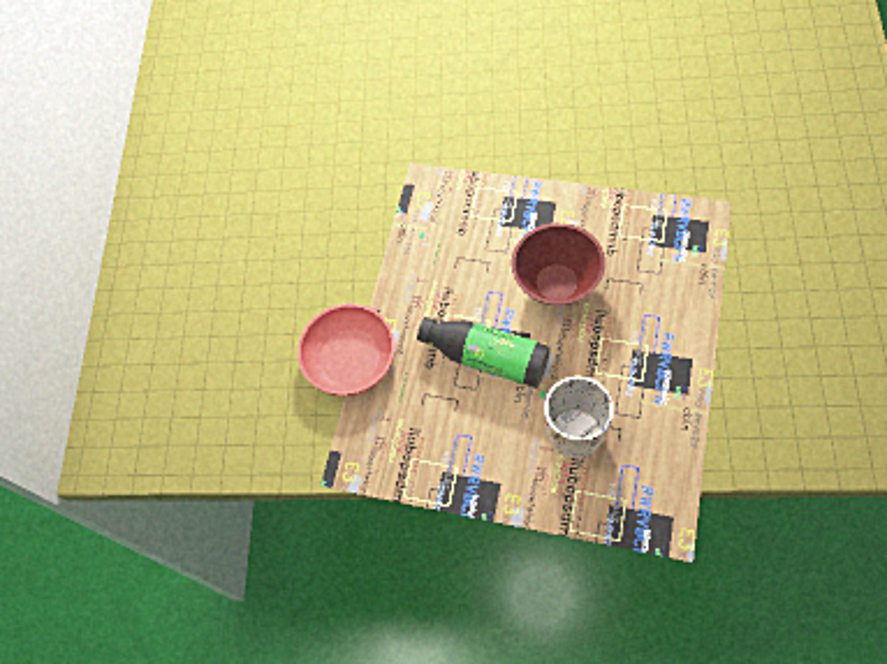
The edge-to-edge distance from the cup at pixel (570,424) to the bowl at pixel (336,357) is 19 centimeters.
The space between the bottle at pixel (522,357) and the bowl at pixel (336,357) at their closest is 3 centimeters.
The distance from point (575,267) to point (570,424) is 20 centimeters.
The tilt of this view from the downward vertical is 26 degrees.
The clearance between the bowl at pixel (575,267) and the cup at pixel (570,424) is 10 centimeters.
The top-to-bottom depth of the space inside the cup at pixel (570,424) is 8 centimeters.
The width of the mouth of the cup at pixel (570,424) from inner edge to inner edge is 6 centimeters.
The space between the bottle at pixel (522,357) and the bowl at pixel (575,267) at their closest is 4 centimeters.
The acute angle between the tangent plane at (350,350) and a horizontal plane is 0 degrees.
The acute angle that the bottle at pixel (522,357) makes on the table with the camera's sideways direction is 21 degrees.
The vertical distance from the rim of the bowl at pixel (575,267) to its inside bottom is 5 centimeters.
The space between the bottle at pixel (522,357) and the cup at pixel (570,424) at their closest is 3 centimeters.
